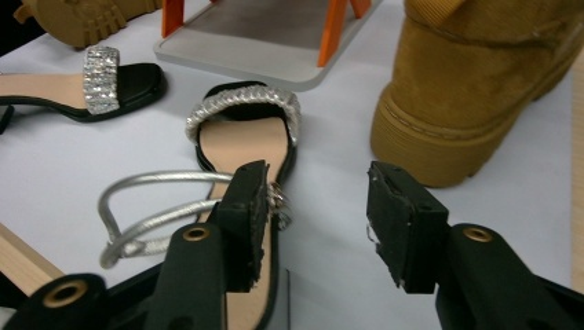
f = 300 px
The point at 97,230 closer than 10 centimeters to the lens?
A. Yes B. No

B. No

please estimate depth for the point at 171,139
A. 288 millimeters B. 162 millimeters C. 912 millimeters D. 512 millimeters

A. 288 millimeters

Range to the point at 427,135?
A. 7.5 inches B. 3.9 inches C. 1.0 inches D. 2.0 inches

A. 7.5 inches

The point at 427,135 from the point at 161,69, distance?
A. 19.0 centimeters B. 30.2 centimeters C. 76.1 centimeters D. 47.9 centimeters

B. 30.2 centimeters

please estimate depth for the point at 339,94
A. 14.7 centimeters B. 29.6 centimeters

B. 29.6 centimeters

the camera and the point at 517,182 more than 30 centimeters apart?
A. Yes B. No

B. No

